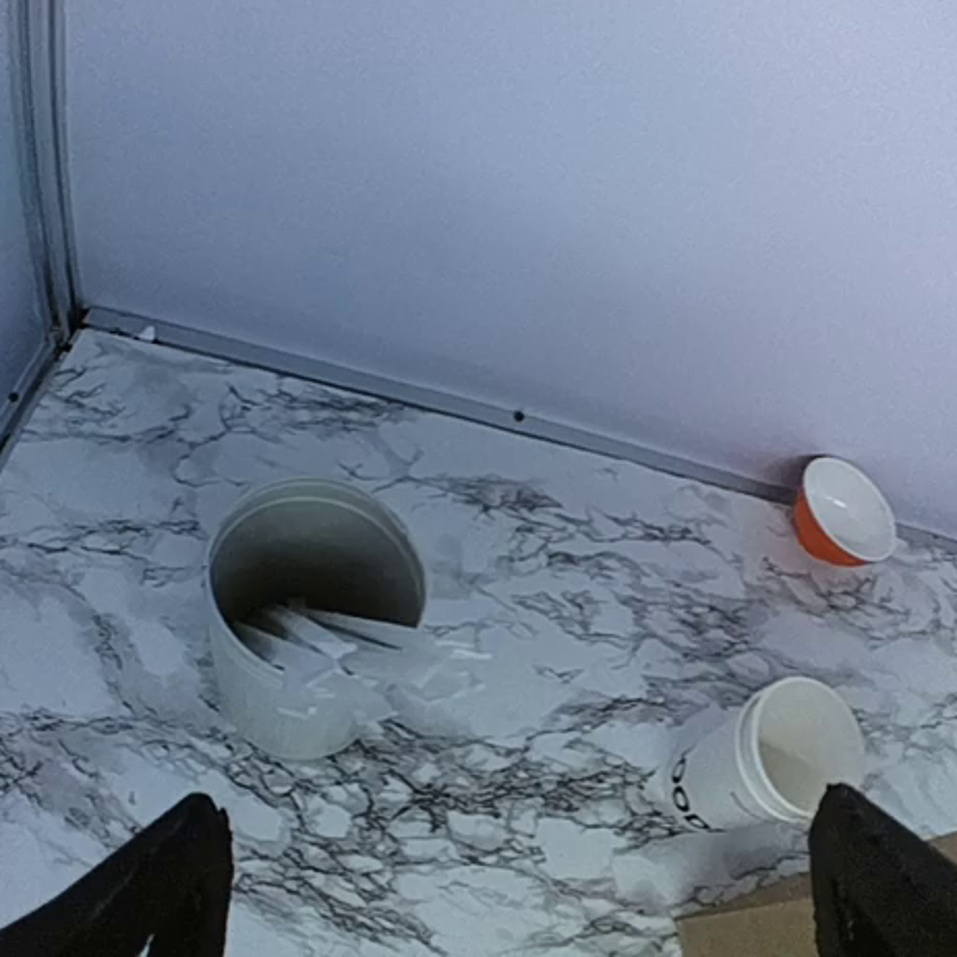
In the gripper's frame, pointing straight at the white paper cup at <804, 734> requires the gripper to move down.
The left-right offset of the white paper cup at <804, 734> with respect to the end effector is 18.5 cm to the right.
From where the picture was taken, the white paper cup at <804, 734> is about 40.0 cm away.
